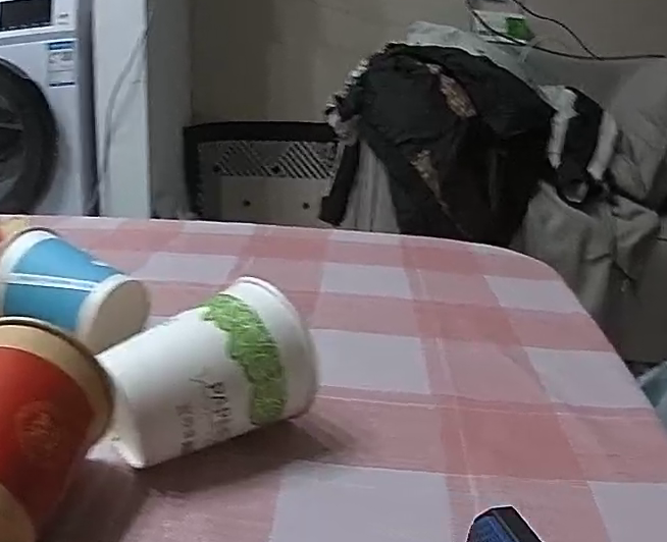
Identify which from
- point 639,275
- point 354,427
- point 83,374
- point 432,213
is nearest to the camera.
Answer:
point 83,374

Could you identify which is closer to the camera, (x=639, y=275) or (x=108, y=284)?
(x=108, y=284)

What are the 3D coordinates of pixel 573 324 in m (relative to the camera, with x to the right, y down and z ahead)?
(0.189, 0.037, 0.462)

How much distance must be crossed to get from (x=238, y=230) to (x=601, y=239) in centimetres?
90.8

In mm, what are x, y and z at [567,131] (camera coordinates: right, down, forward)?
(546, -324, 1350)

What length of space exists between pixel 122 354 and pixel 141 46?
52.32 inches

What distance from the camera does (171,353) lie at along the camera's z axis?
0.249 metres

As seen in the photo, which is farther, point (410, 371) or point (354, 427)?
point (410, 371)

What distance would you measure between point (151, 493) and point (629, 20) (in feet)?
7.213

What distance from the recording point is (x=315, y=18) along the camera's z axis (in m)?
1.884

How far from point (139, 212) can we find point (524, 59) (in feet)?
3.449

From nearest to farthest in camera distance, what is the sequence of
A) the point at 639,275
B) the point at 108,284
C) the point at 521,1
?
the point at 108,284
the point at 639,275
the point at 521,1

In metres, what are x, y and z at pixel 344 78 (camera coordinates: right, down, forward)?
(0.051, -0.613, 1.942)

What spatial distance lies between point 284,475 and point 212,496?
0.034 meters

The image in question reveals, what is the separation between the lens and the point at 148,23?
140.3 cm

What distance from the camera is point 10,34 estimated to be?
1.304 metres

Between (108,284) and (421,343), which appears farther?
(421,343)

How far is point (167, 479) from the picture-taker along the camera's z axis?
0.252 m

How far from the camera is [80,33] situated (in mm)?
1336

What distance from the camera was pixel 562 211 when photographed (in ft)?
4.105

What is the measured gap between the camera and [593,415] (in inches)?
13.01

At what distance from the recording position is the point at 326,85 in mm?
1948

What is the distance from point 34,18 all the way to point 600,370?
1.439 m
